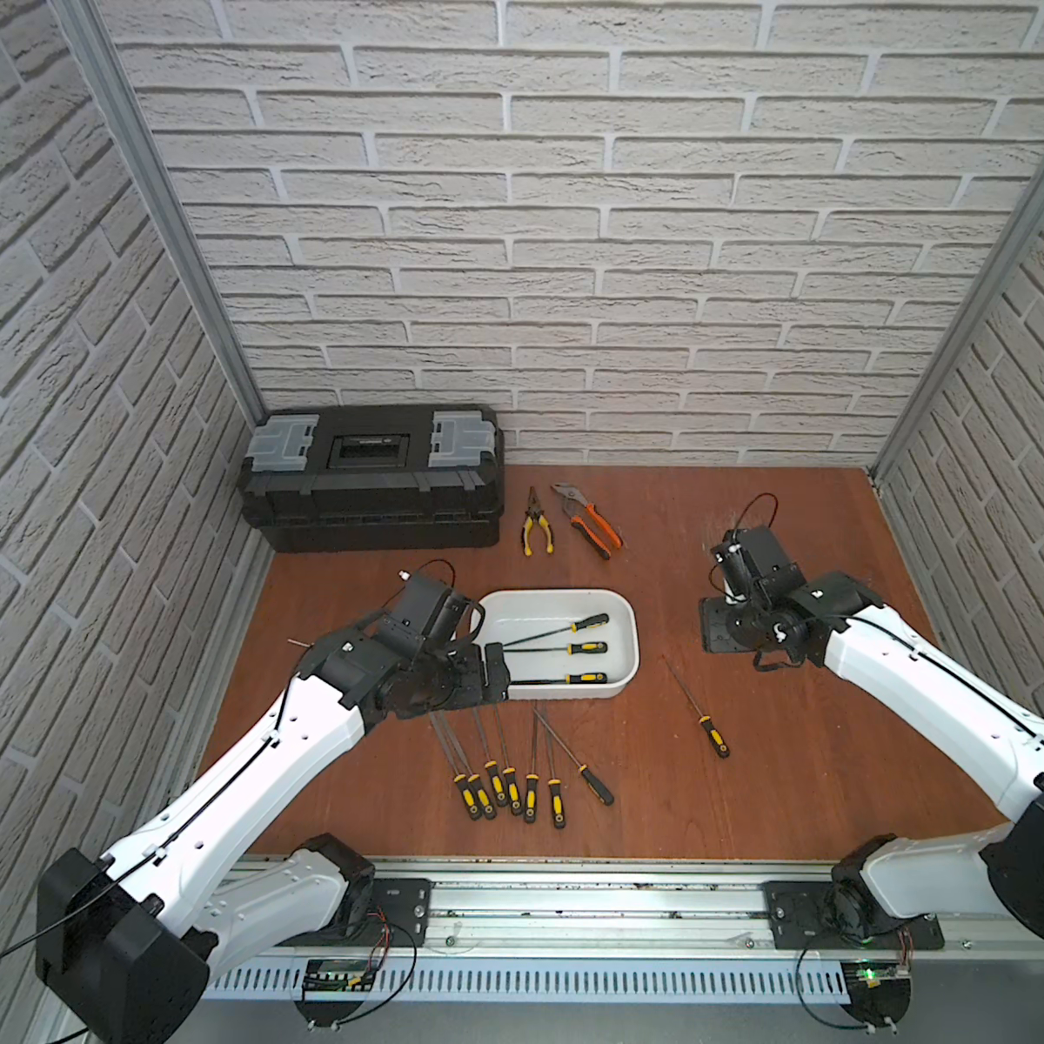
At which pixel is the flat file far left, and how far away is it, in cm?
(464, 784), 85.0 cm
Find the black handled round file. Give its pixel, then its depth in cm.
(603, 793), 84.0 cm
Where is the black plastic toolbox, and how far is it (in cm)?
(430, 474), 97.9 cm
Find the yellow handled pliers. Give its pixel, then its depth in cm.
(533, 513), 114.4 cm
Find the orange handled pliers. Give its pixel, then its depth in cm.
(577, 508), 116.0 cm
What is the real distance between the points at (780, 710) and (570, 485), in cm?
53.5
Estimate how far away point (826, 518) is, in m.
1.157
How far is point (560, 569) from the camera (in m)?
1.080
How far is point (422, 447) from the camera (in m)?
1.008
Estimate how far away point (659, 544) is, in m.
1.120
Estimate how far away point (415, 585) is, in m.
0.600
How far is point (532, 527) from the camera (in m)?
1.137
